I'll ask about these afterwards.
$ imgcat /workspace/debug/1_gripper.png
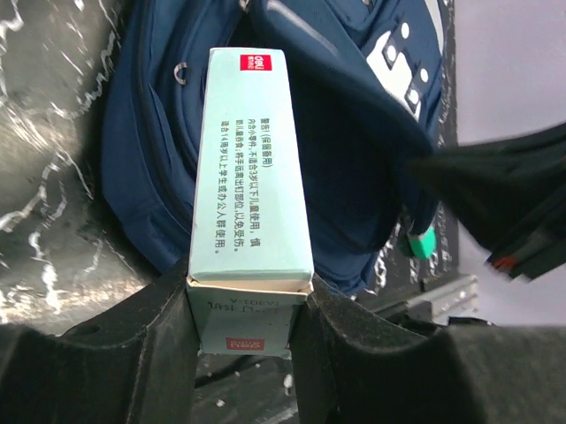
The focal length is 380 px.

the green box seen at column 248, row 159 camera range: 12.5 cm
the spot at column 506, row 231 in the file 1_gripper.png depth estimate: 23.6 cm
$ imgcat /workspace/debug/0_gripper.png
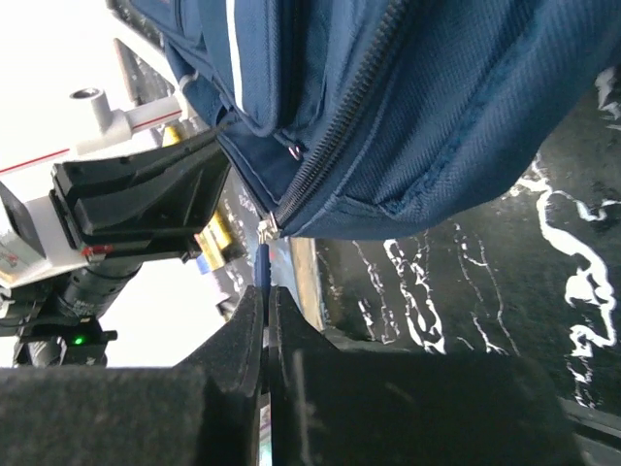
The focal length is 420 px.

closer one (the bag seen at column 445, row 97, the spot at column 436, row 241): the bag seen at column 445, row 97
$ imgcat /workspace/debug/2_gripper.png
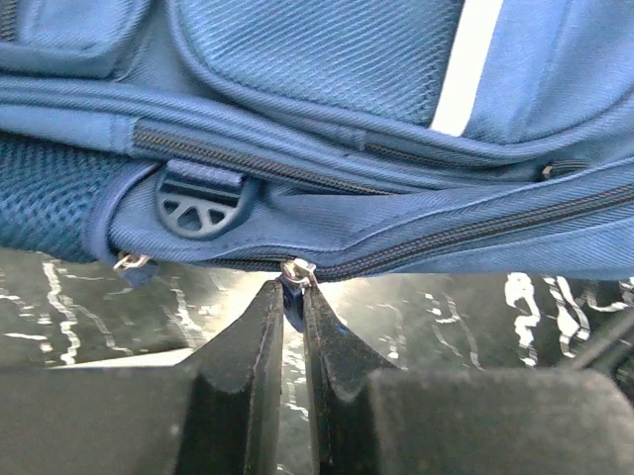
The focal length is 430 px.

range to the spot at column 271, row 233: 12.7 cm
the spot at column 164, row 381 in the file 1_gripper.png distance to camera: 7.8 cm
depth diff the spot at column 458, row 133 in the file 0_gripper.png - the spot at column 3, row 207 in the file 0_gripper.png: -8.1 cm
